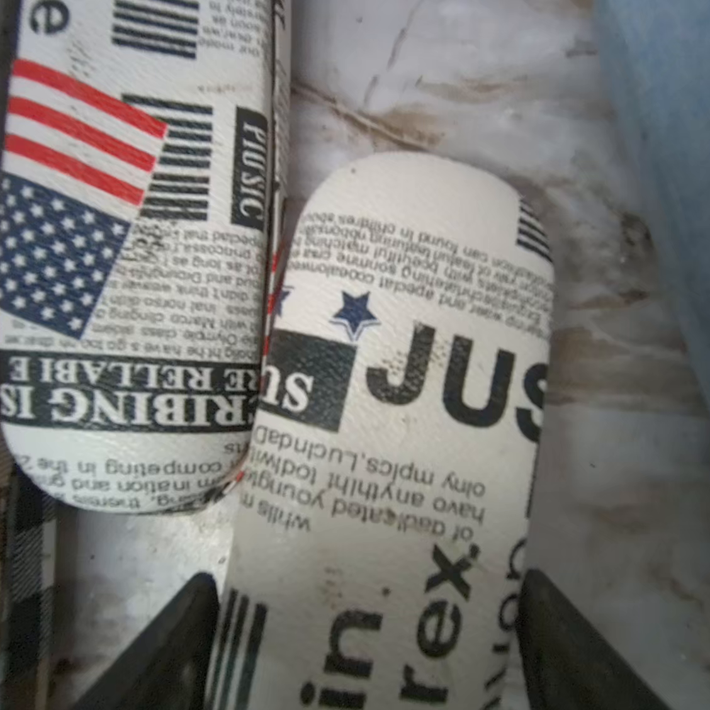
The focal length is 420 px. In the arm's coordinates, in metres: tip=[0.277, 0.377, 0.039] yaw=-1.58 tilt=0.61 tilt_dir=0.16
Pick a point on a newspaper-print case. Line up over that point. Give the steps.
Newspaper-print case: at (401, 383)
Spot straight below the gripper: (371, 596)
Error right in the image ≈ 0.008 m
Error up in the image ≈ 0.043 m
Image right, in the arm's axes = (cos(yaw), sin(yaw)) = (cos(-1.58), sin(-1.58)) = (-0.009, -1.000)
Image up, in the arm's axes = (-sin(yaw), cos(yaw)) = (1.000, -0.009)
Move = error right × image right + error up × image up = 0.008 × (-0.009, -1.000) + 0.043 × (1.000, -0.009) = (0.043, -0.008) m
New position = tip + move = (0.277, 0.377) + (0.043, -0.008) = (0.320, 0.369) m
Length of the move = √(0.043² + (-0.008)²) = 0.044 m
Lined up already (within 0.02 m)? 0.044 ≥ 0.02, so no
